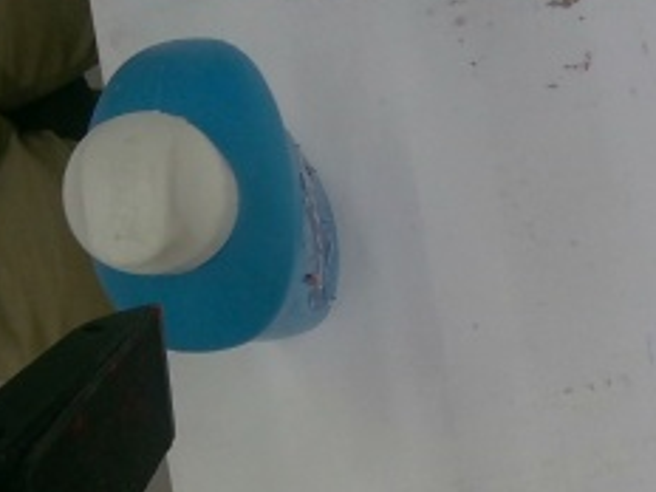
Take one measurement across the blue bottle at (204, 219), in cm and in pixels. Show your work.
Actual size ≈ 7.4 cm
Opposite edges: (121, 70), (269, 337)
Apparent size = √((269 − 121)² + (337 − 70)²) = 305 px
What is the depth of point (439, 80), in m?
0.310
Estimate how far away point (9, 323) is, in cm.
40.0
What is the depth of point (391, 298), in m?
0.309
